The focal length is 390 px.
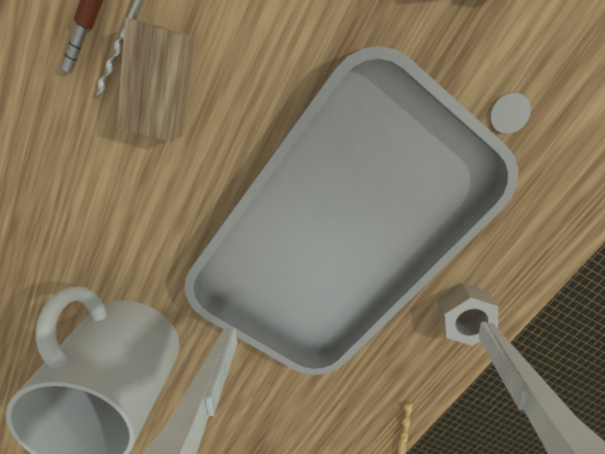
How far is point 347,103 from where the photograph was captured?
0.785 ft

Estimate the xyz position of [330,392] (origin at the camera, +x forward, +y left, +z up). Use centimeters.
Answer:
(34.1, -2.5, -14.6)

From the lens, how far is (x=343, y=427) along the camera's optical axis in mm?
358

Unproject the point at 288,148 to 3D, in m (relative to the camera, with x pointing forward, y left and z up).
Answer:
(0.235, 0.008, 0.048)

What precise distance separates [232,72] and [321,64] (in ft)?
0.180

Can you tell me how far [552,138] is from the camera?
0.243 metres

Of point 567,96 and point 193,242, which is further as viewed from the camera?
point 193,242

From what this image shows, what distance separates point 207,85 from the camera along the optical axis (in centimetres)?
24.3

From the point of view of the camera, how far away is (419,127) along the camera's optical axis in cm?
24.3

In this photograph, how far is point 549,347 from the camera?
1.225 m

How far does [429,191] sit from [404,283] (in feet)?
0.232

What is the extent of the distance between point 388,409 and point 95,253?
27.7 centimetres

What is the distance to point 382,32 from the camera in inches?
8.87

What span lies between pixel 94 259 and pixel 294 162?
169 mm

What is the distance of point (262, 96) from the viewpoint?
0.243 m
